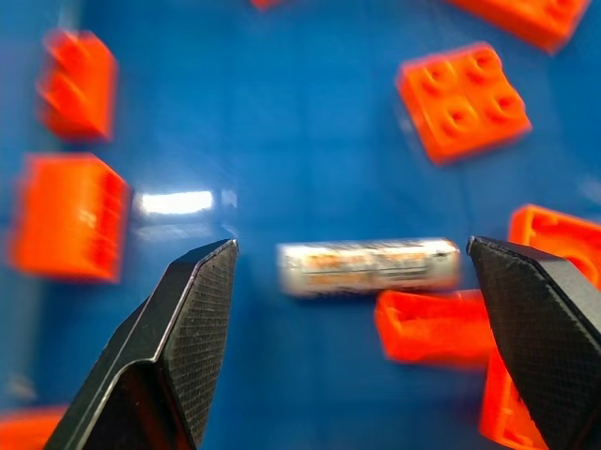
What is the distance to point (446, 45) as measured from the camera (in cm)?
14.1

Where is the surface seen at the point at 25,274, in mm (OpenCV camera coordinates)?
(-80, 15, 108)

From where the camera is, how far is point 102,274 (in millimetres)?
107

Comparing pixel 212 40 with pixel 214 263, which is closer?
pixel 214 263

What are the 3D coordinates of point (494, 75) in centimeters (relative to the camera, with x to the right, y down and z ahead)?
(6.7, -5.0, 12.3)

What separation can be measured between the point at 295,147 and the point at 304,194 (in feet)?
0.059

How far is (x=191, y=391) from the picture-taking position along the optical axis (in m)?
0.066

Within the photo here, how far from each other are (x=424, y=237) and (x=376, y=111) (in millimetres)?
49

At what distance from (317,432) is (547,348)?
0.208ft

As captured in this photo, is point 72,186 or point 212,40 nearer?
point 72,186

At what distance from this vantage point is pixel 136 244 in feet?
0.383

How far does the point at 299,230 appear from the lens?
120mm

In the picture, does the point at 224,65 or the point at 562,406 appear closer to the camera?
the point at 562,406

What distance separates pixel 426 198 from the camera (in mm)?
124

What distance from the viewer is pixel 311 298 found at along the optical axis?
0.112m

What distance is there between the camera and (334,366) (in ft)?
0.351

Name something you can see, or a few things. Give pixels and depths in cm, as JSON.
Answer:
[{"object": "orange brick", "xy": [430, 325], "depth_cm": 10.3}, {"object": "battery", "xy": [369, 266], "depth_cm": 10.6}]

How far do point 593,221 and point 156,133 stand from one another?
14.9 cm
